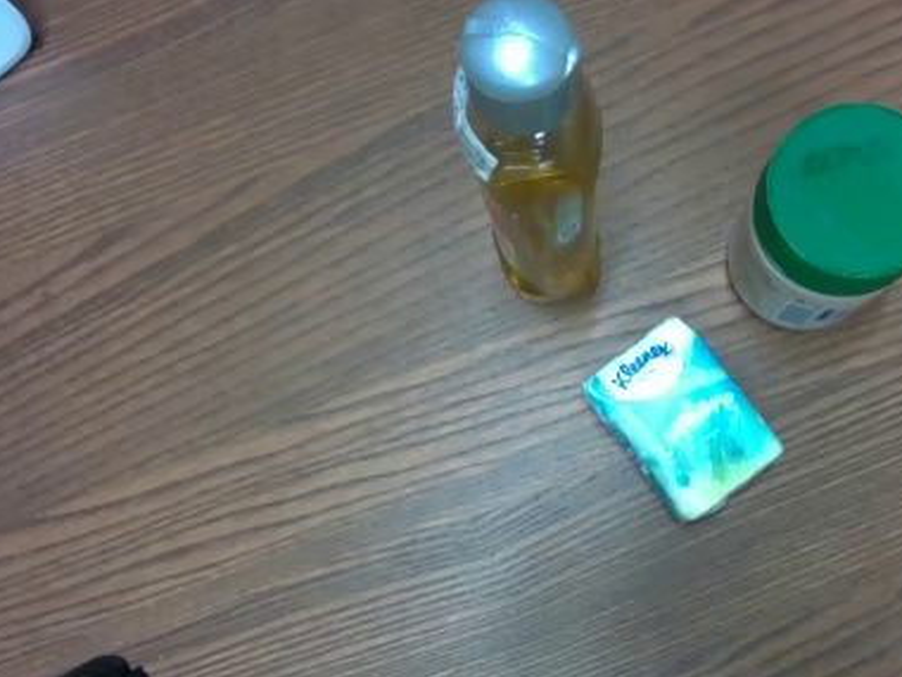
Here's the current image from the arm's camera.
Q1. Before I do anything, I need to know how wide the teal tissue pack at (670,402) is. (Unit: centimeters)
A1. Looks like 5.1 cm.

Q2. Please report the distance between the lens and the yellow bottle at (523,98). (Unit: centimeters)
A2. That's 20.3 cm.

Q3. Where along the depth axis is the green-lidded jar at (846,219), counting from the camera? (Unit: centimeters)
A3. It's about 26.9 cm away.

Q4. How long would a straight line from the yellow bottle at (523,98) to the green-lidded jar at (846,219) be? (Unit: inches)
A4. Approximately 5.1 in.

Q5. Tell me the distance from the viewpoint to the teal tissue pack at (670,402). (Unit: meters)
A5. 0.321 m or so.

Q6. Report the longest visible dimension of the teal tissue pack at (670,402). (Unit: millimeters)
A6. Around 72 mm long.

